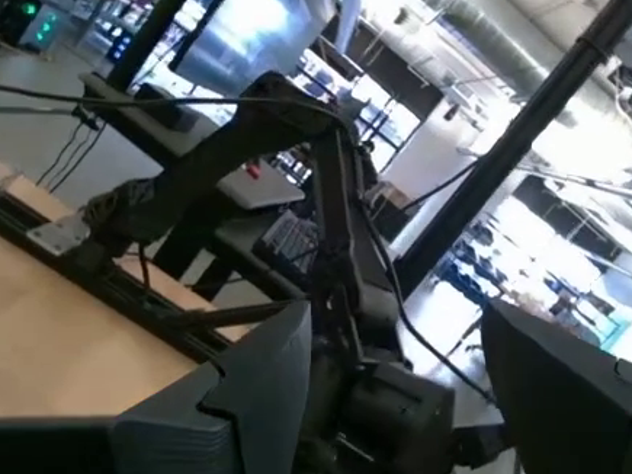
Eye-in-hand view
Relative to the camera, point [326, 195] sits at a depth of 43.4 centimeters.
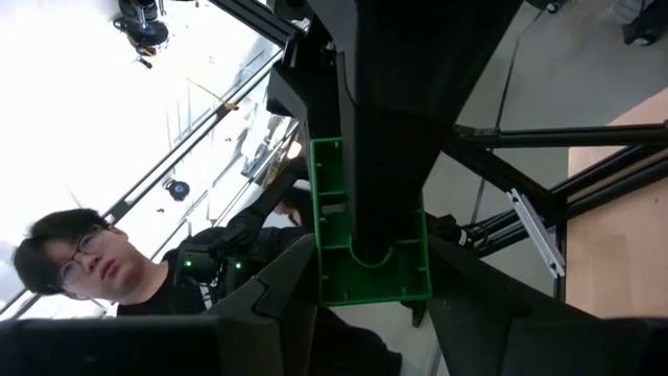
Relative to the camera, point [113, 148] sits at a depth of 274.8 centimeters.
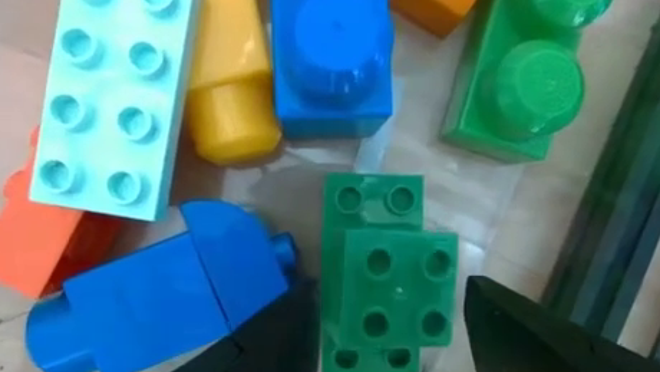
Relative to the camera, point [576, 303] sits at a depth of 15.2 centimeters.
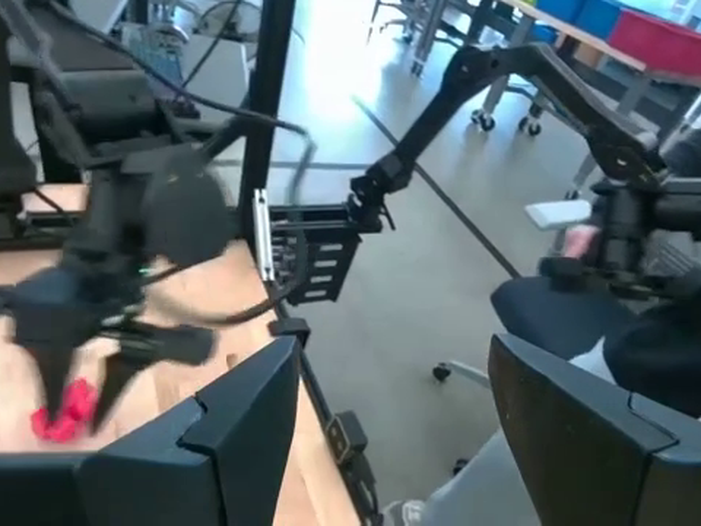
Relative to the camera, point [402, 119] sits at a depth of 385.0 centimeters.
